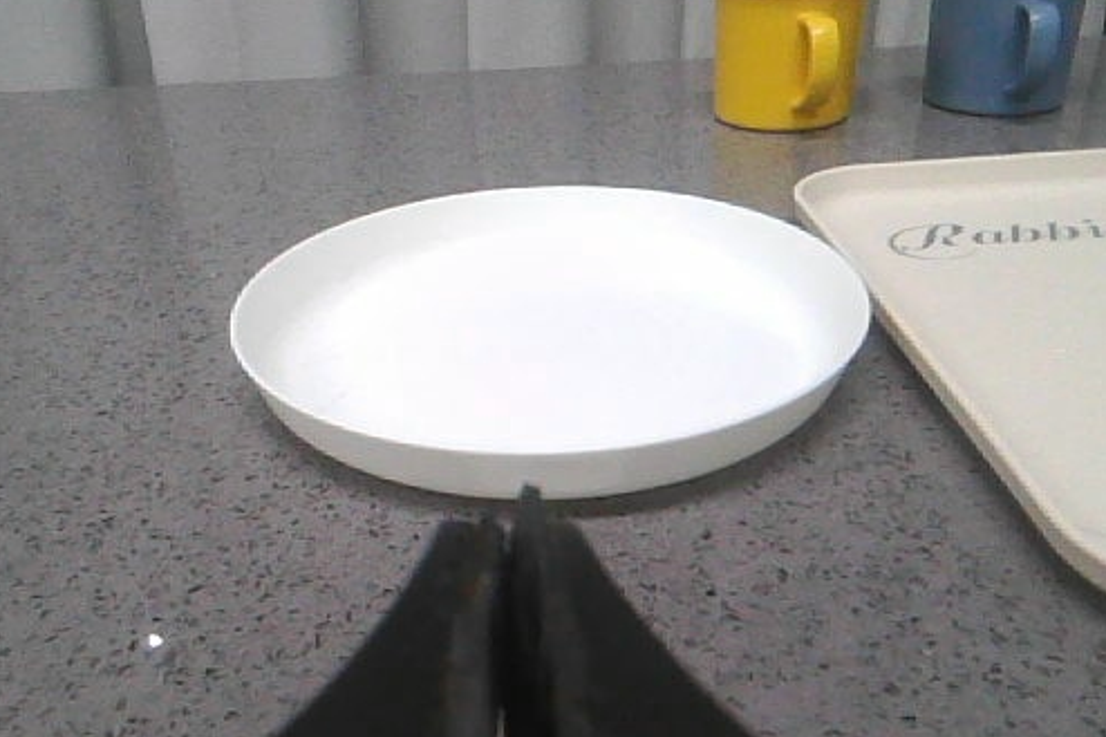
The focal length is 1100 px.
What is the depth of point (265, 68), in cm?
70.7
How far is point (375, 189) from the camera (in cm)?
50.4
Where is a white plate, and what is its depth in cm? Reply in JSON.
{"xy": [554, 332], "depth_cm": 35.2}
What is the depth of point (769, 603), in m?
0.229
